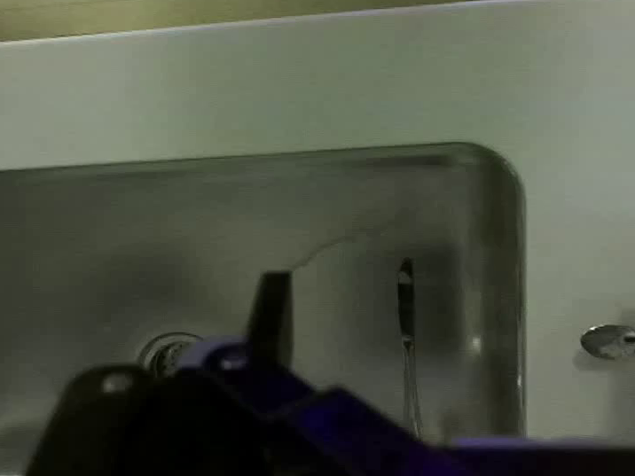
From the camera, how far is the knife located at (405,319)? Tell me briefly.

Close to 706 mm.

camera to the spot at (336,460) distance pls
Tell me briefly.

That's 84 mm.

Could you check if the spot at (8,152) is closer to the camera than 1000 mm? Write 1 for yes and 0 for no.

1

